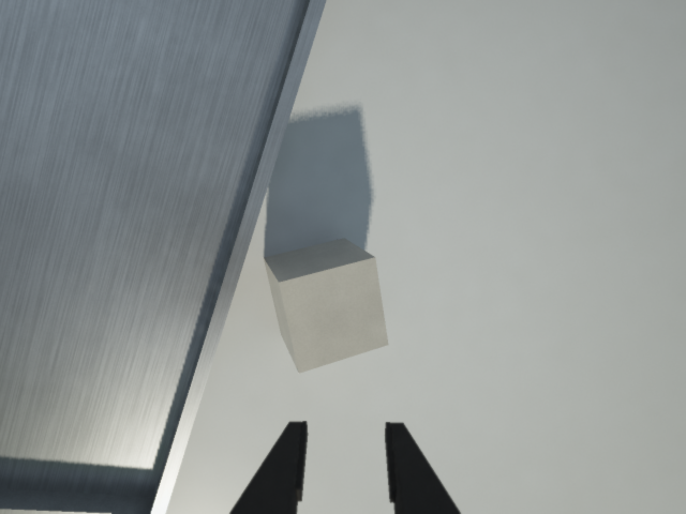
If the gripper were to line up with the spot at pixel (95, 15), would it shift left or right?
Pretty sure it's left.
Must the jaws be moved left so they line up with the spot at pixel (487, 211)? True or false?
False.
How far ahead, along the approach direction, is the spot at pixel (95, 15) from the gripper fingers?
Roughly 11.8 centimetres.
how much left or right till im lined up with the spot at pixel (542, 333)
Roughly 13.4 centimetres right for the spot at pixel (542, 333).
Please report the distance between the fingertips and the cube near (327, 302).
Estimated at 6.9 centimetres.
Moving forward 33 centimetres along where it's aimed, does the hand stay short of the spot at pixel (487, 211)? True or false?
False.
